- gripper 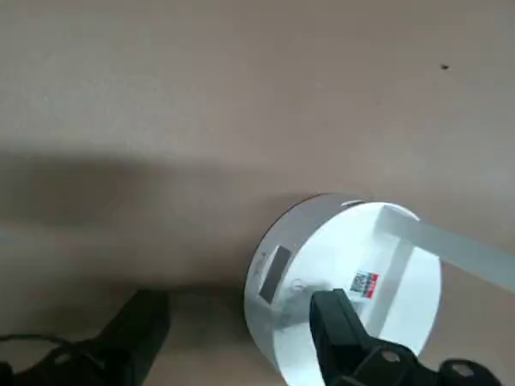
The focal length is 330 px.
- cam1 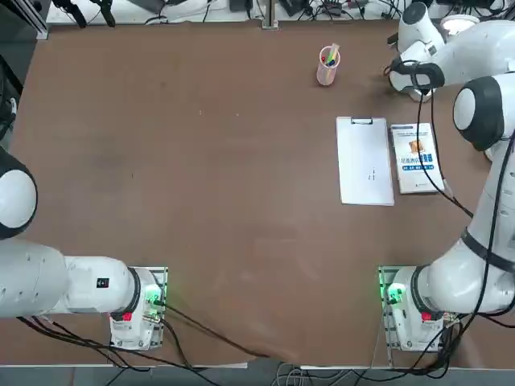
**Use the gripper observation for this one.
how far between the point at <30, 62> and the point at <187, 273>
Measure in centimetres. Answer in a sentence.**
In the real scene, the point at <30, 62> and the point at <187, 273> are separated by 11.7 cm, point to point.

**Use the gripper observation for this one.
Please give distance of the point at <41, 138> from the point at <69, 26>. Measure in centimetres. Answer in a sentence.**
The vector from the point at <41, 138> to the point at <69, 26> has a length of 5.0 cm.

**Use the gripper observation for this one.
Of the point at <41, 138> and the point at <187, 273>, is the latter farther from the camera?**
Yes

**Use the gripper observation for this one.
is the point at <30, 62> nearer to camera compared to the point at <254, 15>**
Yes

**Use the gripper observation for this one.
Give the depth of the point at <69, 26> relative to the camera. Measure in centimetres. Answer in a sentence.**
The camera is separated from the point at <69, 26> by 14.1 cm.

